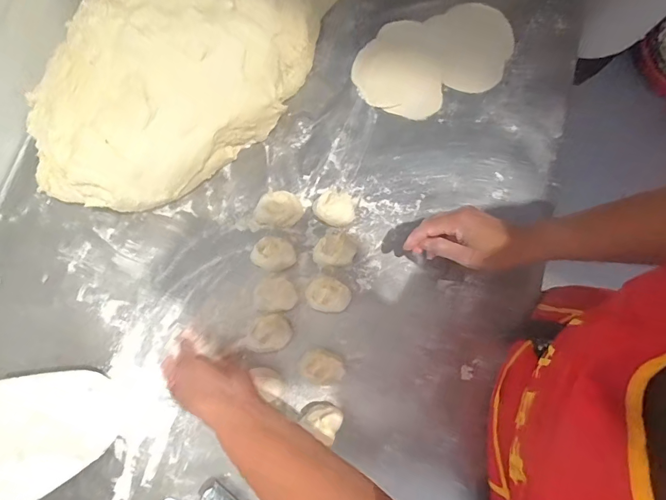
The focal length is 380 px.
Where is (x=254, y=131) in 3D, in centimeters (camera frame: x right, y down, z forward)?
(-11.1, -16.9, 54.3)

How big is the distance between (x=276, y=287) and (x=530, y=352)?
1.017 feet

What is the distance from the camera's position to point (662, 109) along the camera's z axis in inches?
50.74

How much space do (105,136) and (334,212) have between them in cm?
30.1

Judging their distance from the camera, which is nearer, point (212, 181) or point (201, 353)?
point (201, 353)

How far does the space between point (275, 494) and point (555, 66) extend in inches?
27.56

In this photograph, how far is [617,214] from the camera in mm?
385

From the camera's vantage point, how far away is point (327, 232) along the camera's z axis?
54.7 centimetres

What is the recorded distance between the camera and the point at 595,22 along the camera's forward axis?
0.937 metres

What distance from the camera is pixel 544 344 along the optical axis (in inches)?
15.22

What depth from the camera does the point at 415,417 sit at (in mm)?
497

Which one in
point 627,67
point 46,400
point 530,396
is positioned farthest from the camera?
point 627,67

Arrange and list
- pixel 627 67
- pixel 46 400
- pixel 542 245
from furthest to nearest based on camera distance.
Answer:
pixel 627 67, pixel 46 400, pixel 542 245

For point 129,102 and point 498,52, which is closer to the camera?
point 129,102

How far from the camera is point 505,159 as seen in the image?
0.563 metres

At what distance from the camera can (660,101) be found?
4.199 ft

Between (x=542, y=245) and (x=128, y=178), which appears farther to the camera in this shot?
(x=128, y=178)

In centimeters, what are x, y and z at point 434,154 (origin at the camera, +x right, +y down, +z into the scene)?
(15.2, -14.2, 56.8)

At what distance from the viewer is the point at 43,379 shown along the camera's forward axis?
18.68 inches

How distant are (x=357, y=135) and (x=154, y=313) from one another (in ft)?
1.269

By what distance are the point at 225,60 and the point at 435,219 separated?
33.9 cm

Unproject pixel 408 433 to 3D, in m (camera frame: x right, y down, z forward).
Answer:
(0.098, 0.238, 0.497)

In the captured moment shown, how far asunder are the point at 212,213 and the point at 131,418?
0.289 meters
